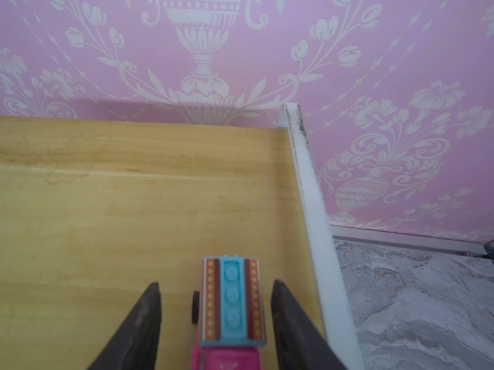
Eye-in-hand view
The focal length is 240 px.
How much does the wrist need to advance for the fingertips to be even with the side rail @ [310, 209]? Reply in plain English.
Measured along the approach axis, the fingertips are short of the side rail @ [310, 209] by 39 millimetres.
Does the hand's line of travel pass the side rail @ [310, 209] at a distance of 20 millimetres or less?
No.
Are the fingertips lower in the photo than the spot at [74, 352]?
No.
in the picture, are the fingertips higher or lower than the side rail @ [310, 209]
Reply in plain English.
In the picture, the fingertips appear lower than the side rail @ [310, 209].
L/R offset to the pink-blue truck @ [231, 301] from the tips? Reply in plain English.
Lining my fingers up with the pink-blue truck @ [231, 301] takes a sideways move of 7 millimetres right.
